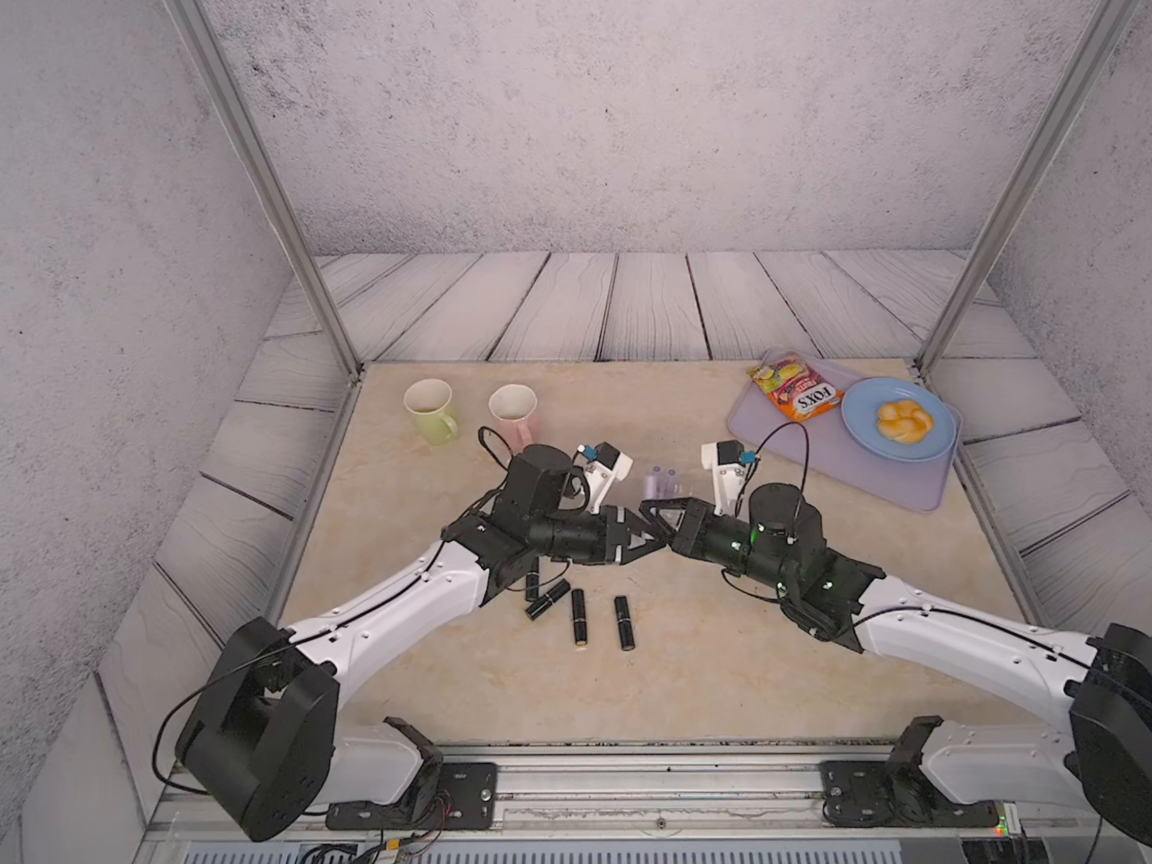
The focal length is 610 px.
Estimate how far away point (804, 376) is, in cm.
116.1
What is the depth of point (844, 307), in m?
1.18
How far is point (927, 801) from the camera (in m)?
0.65
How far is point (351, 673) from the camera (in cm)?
45.5
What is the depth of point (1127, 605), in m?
0.80
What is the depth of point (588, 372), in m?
1.23
